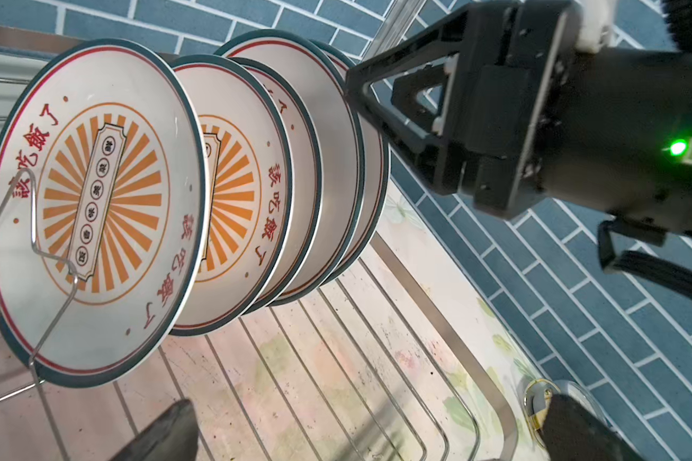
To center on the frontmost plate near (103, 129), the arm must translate left.
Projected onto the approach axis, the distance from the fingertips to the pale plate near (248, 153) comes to 17 centimetres.
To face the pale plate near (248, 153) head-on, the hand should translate 8 centimetres left and 1 centimetre up.
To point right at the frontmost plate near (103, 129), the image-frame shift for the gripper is up.
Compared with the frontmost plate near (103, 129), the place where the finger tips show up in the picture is lower.
